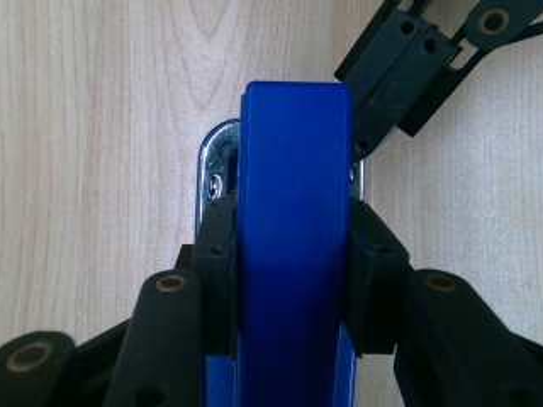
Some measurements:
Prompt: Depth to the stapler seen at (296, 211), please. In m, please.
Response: 0.072 meters

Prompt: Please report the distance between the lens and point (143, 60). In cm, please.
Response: 13.8 centimeters

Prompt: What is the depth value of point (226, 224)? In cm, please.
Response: 7.7 centimeters

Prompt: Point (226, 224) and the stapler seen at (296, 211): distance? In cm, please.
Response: 1.5 centimeters

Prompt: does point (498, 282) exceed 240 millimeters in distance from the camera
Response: no

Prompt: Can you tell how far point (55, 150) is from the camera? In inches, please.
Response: 5.3 inches

